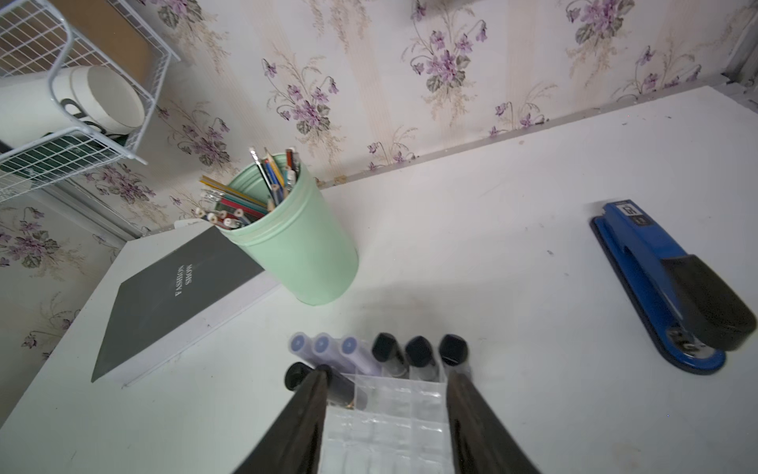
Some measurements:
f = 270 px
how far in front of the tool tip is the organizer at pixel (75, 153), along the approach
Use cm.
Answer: 23.0 cm.
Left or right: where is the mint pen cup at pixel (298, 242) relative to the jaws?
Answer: Left.
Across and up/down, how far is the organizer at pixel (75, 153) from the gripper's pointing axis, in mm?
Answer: Left by 336 mm, then up by 33 mm.
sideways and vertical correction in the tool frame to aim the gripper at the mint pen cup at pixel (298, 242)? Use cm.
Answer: Left by 8.8 cm, then down by 4.1 cm.
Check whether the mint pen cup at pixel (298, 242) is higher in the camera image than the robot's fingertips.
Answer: Yes.
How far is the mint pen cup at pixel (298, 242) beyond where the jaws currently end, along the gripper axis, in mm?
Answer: 180 mm.
